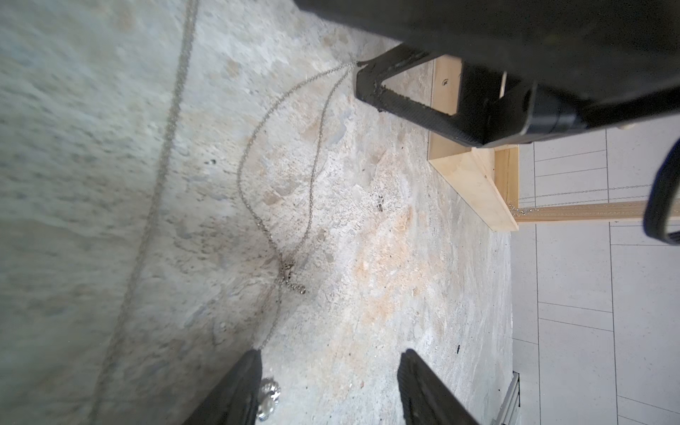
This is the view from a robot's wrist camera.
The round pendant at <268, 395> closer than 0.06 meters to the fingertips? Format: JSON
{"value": true}
